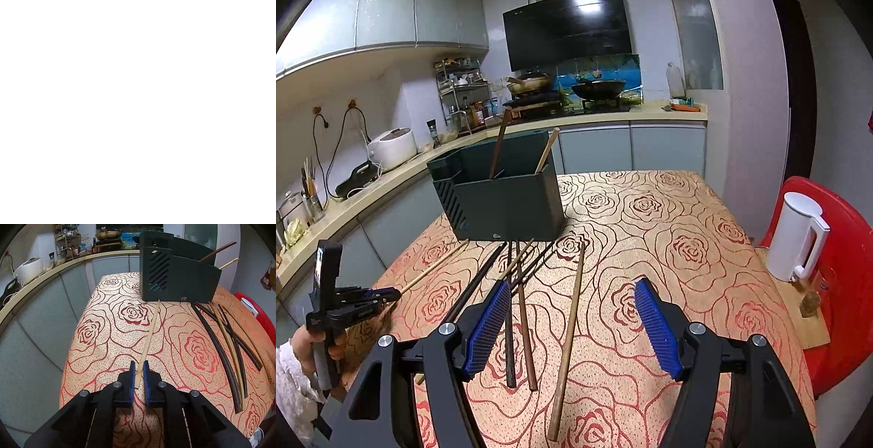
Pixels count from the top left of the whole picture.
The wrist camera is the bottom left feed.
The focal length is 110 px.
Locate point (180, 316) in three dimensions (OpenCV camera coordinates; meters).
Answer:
(0.086, -0.045, 0.200)

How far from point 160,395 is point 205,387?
79mm

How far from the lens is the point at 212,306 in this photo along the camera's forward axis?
239mm

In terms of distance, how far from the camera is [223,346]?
0.149 meters

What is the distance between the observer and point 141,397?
0.344 feet

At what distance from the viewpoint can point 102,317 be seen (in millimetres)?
198

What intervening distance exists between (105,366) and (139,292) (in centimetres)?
22.0

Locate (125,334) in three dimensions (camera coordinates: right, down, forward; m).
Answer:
(-0.018, -0.006, 0.167)

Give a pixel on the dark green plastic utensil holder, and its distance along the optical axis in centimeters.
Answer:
(179,281), 19.7 centimeters

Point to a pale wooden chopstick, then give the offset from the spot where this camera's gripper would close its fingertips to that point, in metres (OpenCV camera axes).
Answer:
(149, 336), offset (0.018, -0.037, 0.032)

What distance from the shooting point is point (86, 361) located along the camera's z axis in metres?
0.134

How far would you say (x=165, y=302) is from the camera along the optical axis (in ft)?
0.775

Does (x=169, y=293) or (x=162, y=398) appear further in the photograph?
(x=169, y=293)

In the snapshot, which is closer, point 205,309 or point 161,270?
point 161,270

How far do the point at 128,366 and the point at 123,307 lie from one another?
135mm

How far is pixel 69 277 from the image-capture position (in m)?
0.571

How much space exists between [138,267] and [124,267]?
0.139 m

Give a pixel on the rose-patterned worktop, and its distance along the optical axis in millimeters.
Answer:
(107, 334), 167 millimeters

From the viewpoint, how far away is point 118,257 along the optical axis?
775 millimetres

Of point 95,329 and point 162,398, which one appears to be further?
point 95,329
